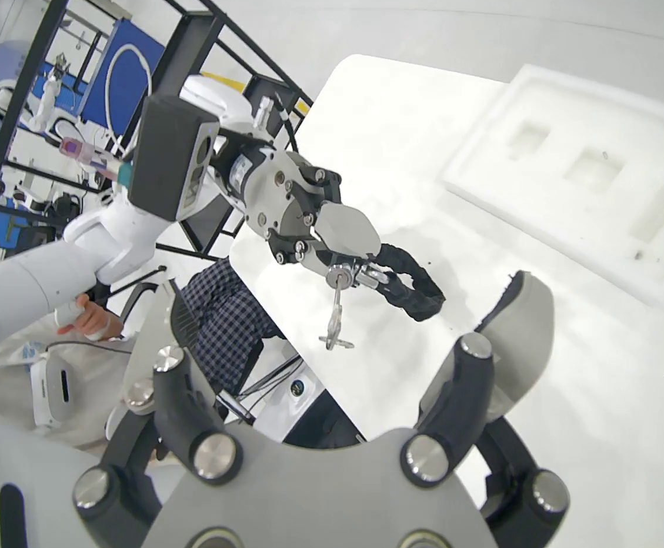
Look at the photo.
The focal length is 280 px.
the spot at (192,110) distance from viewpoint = 5.9 inches
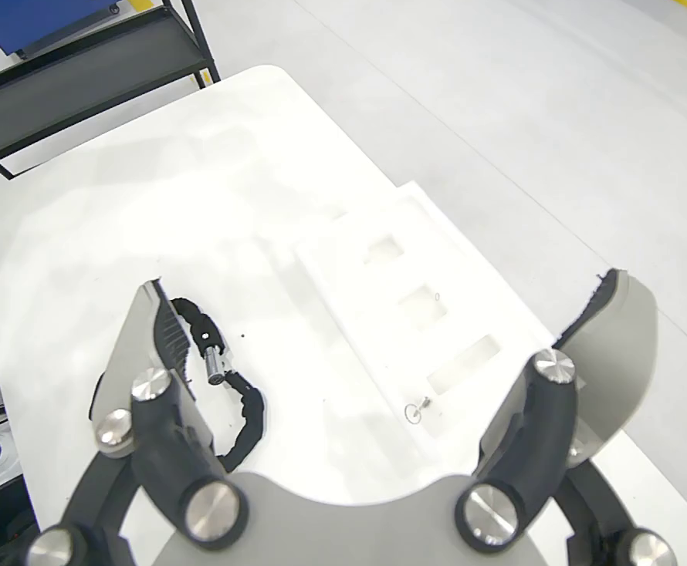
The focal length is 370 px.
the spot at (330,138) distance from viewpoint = 24.1 inches
